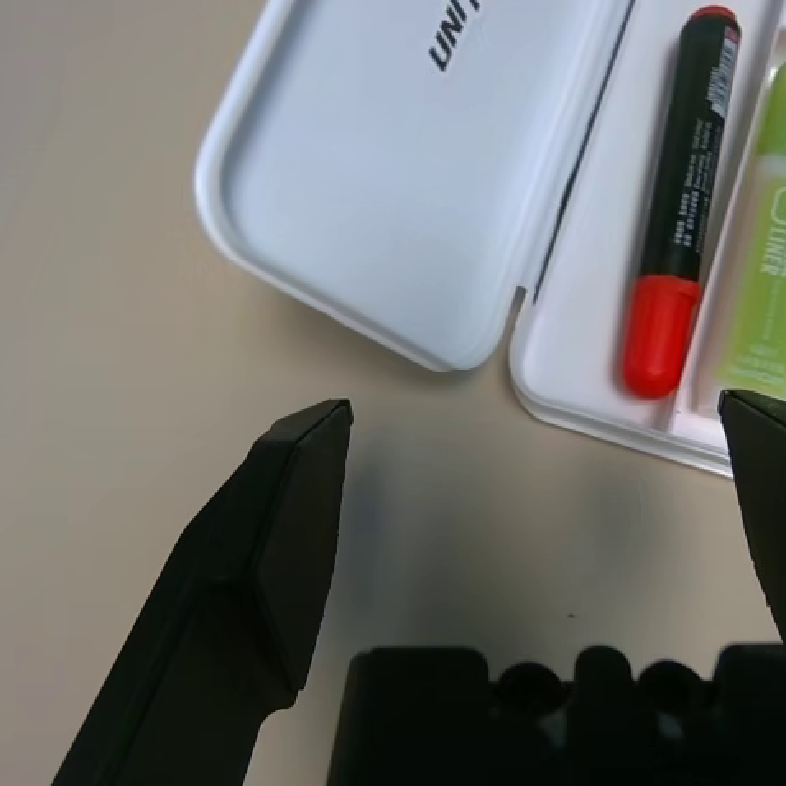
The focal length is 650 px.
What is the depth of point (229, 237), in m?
0.131
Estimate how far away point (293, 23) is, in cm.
13.8
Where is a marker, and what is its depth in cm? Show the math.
Position in the image: (665, 300)
Endpoints: (654, 197), (709, 207)
Size in pixels = √((709 − 654)² + (207 − 197)²) = 56 px
Real size ≈ 1.6 cm
Depth = focal length × real size / size in pixels = 650 × 1.6 / 56 = 18.6 cm
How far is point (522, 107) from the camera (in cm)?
18.9
